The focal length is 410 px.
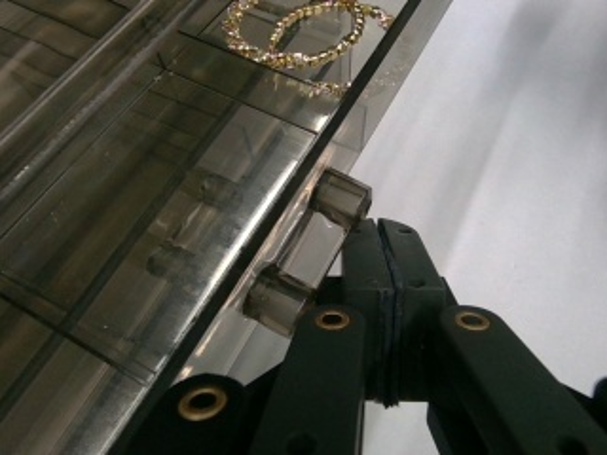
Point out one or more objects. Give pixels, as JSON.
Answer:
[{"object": "gold chain", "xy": [310, 31]}, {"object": "handle", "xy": [310, 254]}]

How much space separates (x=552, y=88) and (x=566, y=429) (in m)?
0.219

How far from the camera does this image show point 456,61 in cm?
22.2

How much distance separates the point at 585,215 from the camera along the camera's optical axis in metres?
0.179

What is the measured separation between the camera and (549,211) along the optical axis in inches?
7.11

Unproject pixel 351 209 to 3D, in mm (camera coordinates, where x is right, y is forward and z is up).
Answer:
(12, 102, 4)

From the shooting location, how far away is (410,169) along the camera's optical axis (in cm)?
19.5

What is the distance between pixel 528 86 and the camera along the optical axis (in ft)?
0.698

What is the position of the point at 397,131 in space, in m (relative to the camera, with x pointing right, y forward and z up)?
(0.048, 0.205, 0.048)

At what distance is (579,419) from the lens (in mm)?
48

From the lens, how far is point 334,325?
72 mm

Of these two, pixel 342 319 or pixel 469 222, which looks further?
pixel 469 222

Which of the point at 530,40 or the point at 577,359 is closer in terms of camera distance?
the point at 577,359

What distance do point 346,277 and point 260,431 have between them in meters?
0.039

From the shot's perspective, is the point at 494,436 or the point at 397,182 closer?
the point at 494,436

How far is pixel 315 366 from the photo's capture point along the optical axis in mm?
61

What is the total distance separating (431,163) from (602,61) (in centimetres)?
12.6
